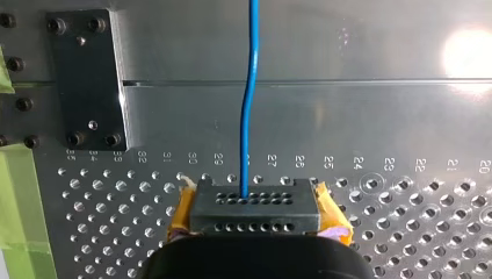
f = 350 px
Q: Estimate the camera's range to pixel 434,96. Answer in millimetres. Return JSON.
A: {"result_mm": 222}
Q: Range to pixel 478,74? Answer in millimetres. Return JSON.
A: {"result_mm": 214}
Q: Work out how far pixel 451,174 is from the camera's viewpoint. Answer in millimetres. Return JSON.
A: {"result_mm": 235}
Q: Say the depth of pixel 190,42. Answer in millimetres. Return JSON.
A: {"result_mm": 237}
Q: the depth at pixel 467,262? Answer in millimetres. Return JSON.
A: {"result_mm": 250}
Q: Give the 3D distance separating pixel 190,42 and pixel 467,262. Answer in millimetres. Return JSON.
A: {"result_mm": 249}
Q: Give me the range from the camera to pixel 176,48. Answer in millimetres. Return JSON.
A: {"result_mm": 240}
